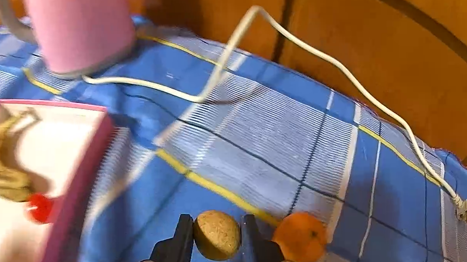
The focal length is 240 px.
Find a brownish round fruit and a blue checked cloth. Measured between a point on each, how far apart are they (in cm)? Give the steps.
Brownish round fruit: pixel (217, 235), depth: about 10.9 cm
Blue checked cloth: pixel (298, 151), depth: about 22.5 cm
Offset in the image plane: about 9.2 cm
Depth offset = 22.5 - 10.9 = 11.6 cm
Straight-line distance = sqrt(offset in the image plane^2 + depth offset^2) = sqrt(9.2^2 + 11.6^2) = 14.8 cm
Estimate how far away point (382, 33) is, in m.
0.215
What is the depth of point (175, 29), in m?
0.349
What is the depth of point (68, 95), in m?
0.246
